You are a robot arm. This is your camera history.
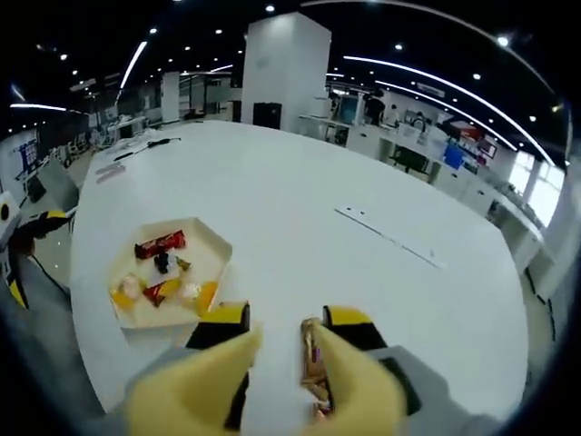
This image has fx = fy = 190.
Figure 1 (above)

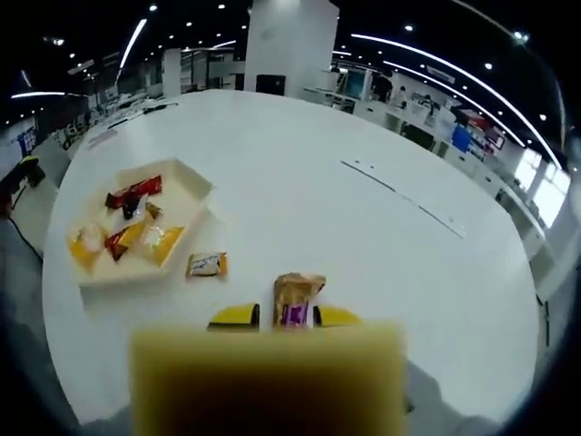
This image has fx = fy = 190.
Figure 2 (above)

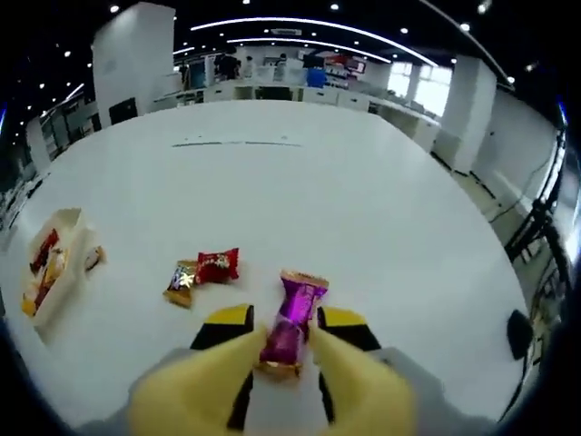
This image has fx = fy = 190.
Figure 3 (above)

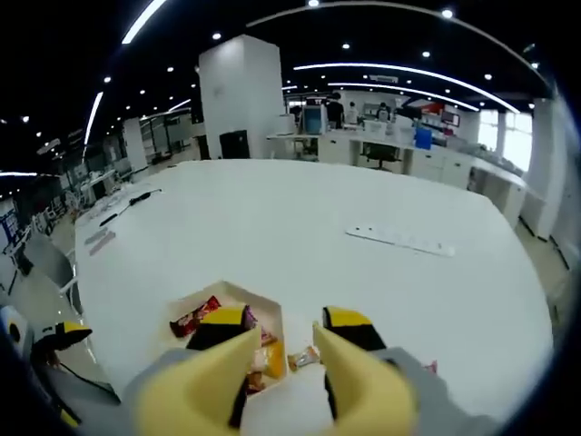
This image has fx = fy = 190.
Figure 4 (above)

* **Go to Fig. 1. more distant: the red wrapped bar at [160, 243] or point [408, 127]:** Point [408, 127].
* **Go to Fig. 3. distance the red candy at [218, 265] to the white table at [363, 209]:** 0.186 m.
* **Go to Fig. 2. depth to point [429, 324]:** 0.136 m.
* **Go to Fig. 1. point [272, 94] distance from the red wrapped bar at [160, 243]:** 2.937 m.
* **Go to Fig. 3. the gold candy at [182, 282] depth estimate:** 0.136 m.
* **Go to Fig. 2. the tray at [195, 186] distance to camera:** 0.216 m.
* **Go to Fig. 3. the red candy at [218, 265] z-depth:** 0.143 m.
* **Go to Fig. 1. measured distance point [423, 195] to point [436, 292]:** 0.481 m.
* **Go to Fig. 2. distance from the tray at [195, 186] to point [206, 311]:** 0.149 m.
